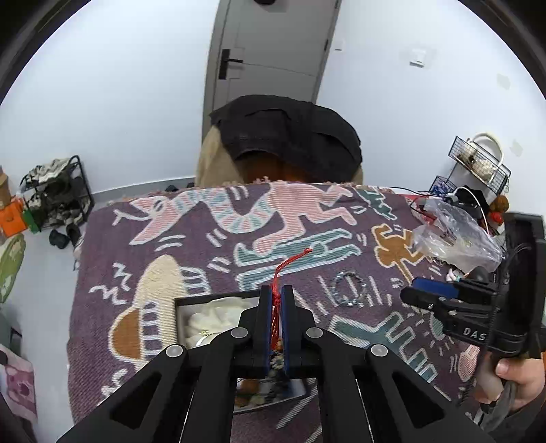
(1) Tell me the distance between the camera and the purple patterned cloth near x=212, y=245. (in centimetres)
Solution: 30.6 cm
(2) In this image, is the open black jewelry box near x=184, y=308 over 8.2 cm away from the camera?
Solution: Yes
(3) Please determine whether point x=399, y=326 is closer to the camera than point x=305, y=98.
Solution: Yes
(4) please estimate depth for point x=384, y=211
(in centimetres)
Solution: 47.3 cm
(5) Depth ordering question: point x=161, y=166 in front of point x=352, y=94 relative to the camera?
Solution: No
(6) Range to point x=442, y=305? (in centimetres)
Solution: 13.0 cm
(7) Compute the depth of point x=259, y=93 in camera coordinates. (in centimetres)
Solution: 127.4 cm
